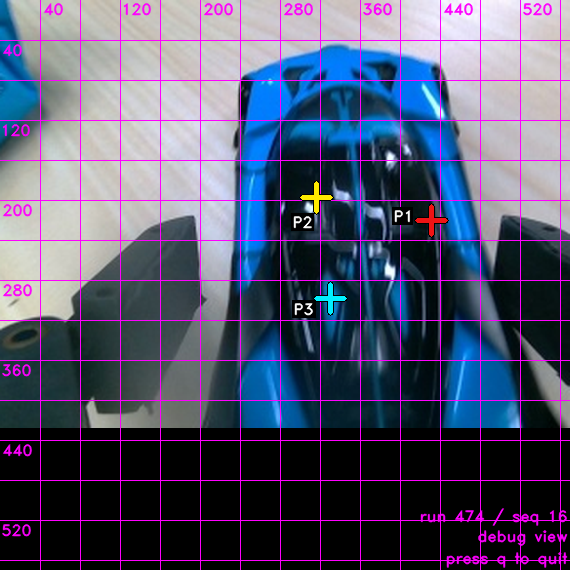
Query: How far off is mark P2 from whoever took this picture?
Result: Mark P2 sits about 8.0 centimetres away.
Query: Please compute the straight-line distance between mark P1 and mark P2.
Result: I get 2.4 centimetres.
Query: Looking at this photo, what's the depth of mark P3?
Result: Estimated at 7.0 centimetres.
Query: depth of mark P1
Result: About 7.7 centimetres.
